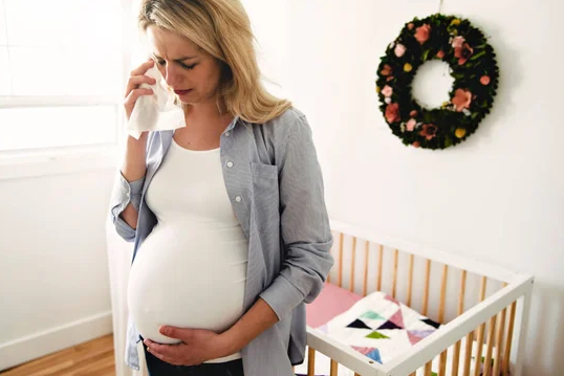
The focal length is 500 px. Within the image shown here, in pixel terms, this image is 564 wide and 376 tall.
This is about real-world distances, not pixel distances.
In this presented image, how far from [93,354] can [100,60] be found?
1.39 metres

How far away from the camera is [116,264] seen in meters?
1.78

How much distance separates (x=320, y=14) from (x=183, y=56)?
143 centimetres

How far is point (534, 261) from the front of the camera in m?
1.67

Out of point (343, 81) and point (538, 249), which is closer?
point (538, 249)

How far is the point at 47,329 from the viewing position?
233 centimetres

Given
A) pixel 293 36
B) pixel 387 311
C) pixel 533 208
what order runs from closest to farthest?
pixel 533 208 → pixel 387 311 → pixel 293 36

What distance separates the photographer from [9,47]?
2069 mm

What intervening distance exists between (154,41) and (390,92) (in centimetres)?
118

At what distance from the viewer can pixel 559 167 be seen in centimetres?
157

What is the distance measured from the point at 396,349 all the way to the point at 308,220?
95 centimetres

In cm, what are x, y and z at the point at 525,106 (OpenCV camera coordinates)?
(79, -26, 162)

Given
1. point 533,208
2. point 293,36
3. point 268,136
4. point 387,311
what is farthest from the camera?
point 293,36

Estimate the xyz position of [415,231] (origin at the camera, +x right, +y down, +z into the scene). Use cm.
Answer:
(54, 18, 200)

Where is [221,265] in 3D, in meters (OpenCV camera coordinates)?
(-0.12, 0.15, 0.97)

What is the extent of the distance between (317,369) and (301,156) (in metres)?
0.95

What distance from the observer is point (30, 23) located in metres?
2.11

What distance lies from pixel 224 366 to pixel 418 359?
44 centimetres

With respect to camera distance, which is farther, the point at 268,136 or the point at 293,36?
the point at 293,36

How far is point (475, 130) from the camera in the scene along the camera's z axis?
1.72m

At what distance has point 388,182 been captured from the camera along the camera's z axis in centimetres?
207

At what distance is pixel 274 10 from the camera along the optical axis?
7.76 feet

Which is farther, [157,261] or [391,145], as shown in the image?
[391,145]
